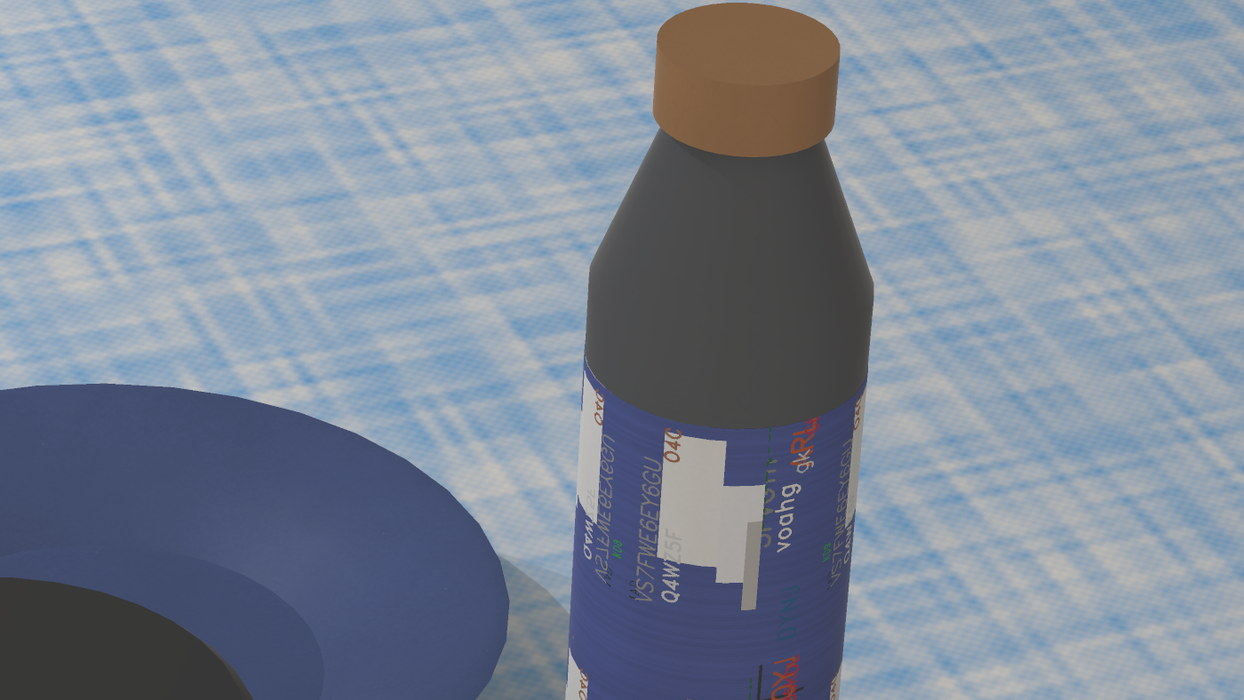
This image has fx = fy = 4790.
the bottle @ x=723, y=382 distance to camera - 78.4 cm
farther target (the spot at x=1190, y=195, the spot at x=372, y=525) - the spot at x=1190, y=195
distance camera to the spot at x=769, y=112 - 76.9 cm
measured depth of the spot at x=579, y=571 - 82.2 cm
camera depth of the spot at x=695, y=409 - 78.7 cm
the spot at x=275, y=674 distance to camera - 86.6 cm
